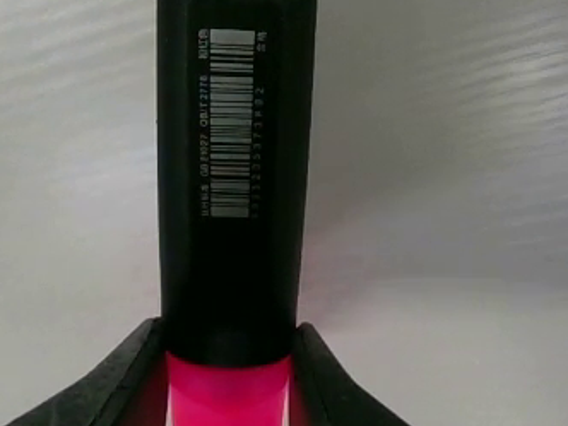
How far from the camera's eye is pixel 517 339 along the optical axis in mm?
177

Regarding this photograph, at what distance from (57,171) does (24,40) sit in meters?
0.032

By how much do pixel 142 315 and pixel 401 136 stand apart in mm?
86

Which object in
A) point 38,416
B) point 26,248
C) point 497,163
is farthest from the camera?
point 26,248

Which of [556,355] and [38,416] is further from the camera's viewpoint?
[556,355]

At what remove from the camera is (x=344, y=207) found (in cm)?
15.6

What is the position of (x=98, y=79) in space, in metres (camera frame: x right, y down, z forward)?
(-0.039, -0.028, 0.140)

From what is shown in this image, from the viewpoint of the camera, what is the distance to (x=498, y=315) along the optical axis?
0.172 meters

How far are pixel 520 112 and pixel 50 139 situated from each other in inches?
3.98

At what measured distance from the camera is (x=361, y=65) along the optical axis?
135mm

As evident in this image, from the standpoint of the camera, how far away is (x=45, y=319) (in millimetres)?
185

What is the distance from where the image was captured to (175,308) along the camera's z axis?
12.9 cm

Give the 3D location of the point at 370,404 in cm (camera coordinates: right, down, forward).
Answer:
(1.2, 2.7, 9.5)

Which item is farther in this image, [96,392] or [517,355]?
[517,355]

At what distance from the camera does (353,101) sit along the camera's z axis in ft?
0.458

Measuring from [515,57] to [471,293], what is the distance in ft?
0.202

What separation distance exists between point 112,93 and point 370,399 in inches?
3.33

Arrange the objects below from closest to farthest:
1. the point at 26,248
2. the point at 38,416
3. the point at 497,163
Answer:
the point at 38,416 < the point at 497,163 < the point at 26,248

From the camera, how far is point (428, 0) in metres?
0.127

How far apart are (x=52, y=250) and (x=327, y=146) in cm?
7.6

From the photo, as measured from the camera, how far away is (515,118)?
0.140 m

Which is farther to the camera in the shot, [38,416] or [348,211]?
[348,211]

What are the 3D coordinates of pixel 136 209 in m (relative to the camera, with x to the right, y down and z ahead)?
(-0.036, -0.001, 0.160)
